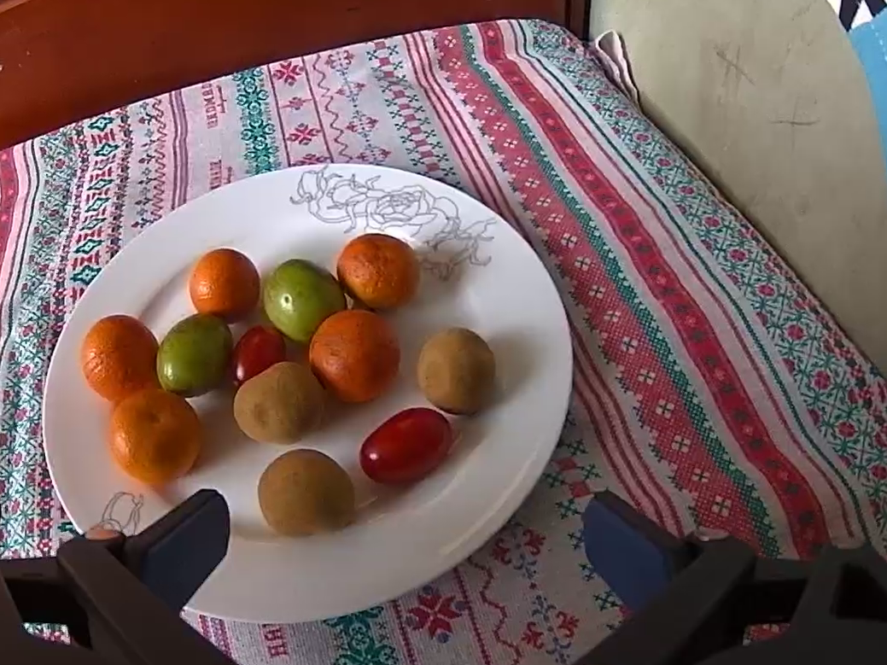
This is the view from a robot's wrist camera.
(1) Starting at the brown fruit at 455,371 in the picture, which direction, left or right, leads horizontally to the kiwi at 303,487?
Solution: left
(2) If a reach ended at the brown fruit at 455,371 instead of the green fruit at 303,294, which way must the arm go to fix it, left or right?
Solution: left
(3) Discarding the one that sits lower in the picture, which of the brown fruit at 455,371 or the kiwi is kept?
Solution: the brown fruit
(4) If one arm comes in from the left edge of the photo and another from the right, which arm is farther from the kiwi, left or right?
Solution: right
